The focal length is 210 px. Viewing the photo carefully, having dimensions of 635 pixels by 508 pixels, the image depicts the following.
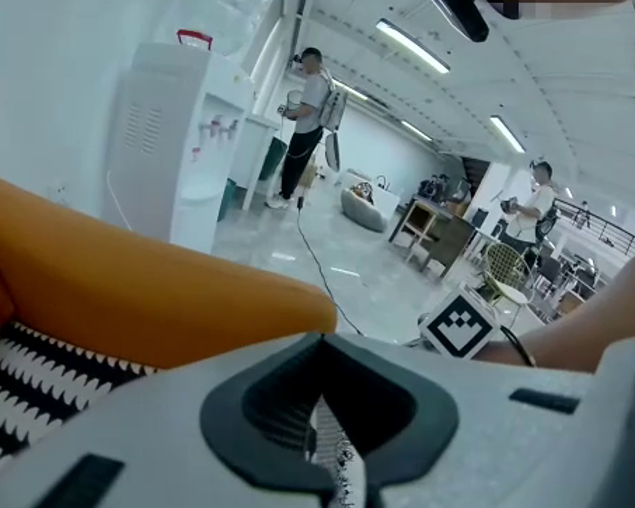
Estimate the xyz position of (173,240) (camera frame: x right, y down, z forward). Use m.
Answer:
(-0.429, -0.030, 0.555)

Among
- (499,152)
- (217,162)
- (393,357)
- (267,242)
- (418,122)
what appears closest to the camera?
(393,357)

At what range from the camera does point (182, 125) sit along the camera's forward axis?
0.405 metres

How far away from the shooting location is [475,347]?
196 mm

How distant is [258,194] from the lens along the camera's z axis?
2.516 metres

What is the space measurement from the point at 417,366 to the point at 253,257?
130.6 centimetres

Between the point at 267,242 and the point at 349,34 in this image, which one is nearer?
the point at 267,242

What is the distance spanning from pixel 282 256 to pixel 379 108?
4944 mm

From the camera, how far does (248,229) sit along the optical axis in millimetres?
1604

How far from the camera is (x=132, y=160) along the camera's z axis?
1.462ft

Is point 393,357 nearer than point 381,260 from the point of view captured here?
Yes

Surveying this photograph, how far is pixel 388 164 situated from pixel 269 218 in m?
4.135

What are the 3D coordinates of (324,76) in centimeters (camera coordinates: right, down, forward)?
(6.6, -172.6, 162.6)

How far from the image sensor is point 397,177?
4969 millimetres

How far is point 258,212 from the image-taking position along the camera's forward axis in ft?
6.575

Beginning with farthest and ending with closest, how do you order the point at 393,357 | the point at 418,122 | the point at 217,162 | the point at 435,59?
the point at 418,122
the point at 435,59
the point at 217,162
the point at 393,357

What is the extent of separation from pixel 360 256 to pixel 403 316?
31.75 inches

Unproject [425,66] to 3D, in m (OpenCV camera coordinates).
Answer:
(1.887, -3.174, 2.525)

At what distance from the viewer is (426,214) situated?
222.0 cm

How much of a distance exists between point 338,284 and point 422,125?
5.334 m

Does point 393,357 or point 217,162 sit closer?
point 393,357

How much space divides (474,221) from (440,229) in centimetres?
363.8

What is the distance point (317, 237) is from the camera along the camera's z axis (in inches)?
80.11
